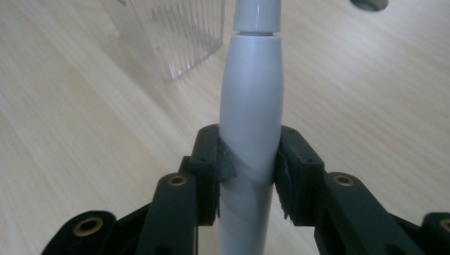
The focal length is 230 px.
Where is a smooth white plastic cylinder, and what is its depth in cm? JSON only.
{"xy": [252, 87], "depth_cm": 7.7}
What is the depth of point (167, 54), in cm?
21.0
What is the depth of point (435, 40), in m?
0.266
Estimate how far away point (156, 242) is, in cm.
4.8
